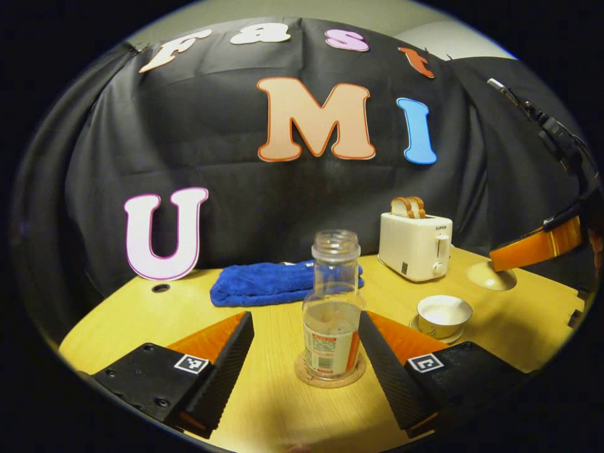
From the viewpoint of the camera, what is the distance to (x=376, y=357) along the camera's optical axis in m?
0.088

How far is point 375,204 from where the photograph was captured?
23.58 inches

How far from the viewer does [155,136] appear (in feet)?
1.368

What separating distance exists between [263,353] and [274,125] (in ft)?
1.827

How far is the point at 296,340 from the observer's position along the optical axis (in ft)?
0.797

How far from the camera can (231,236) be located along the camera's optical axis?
537mm

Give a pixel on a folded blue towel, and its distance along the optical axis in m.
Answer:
[263, 283], 0.381 m

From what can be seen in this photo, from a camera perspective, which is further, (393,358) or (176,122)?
(176,122)

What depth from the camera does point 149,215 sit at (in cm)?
44.3

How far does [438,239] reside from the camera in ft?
1.184

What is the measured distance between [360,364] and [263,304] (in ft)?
0.718

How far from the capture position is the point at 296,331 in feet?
0.867

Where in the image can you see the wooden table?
[281,402]

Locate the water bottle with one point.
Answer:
(332, 308)

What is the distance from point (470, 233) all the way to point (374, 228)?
0.485 meters

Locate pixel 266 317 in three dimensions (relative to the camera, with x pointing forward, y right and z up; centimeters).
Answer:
(30.3, -6.1, -17.3)

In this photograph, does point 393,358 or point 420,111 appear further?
point 420,111

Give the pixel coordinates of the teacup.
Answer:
[444,316]

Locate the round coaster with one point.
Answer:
(331, 382)

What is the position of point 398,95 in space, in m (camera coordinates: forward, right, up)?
(0.507, 0.339, 0.533)

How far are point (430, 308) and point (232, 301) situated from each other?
0.328 m
